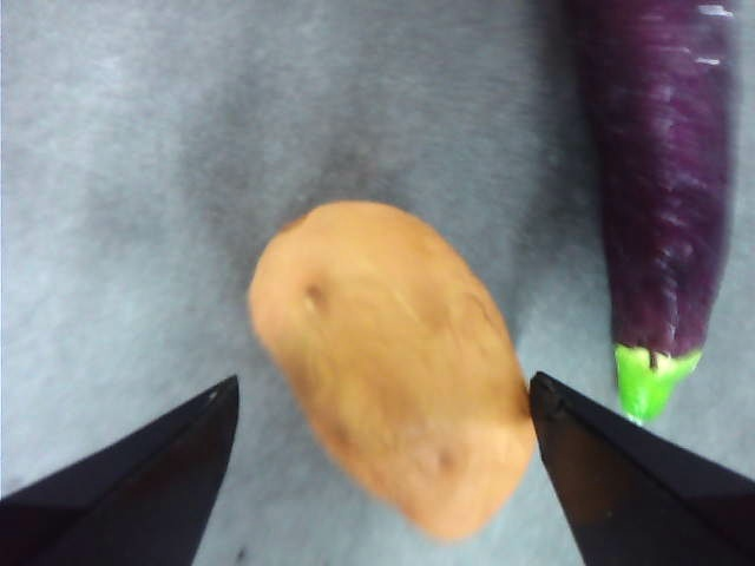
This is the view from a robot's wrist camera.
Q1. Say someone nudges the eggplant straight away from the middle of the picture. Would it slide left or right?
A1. right

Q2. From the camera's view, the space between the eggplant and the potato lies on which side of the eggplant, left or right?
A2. left

